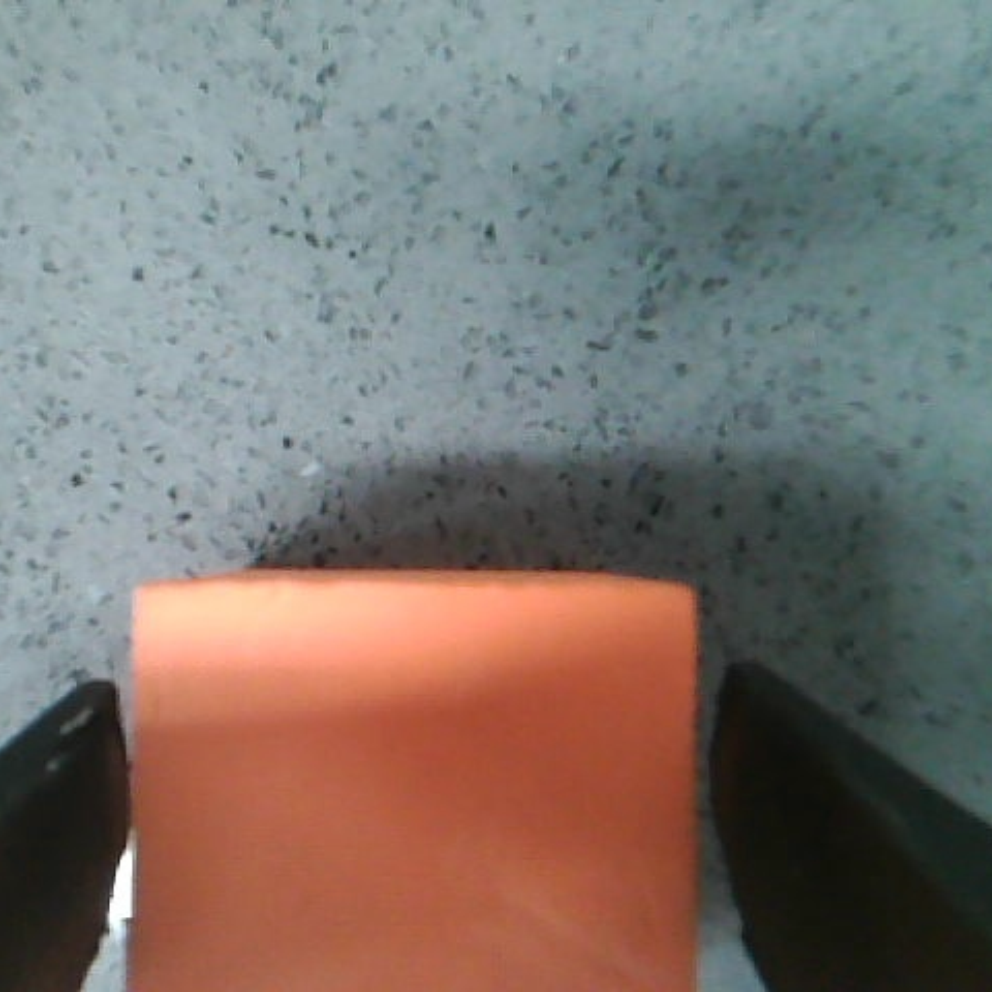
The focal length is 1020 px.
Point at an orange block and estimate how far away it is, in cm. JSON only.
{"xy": [416, 780], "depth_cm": 10.7}
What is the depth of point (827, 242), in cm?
17.6
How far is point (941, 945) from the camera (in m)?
0.070
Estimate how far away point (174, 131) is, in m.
0.178
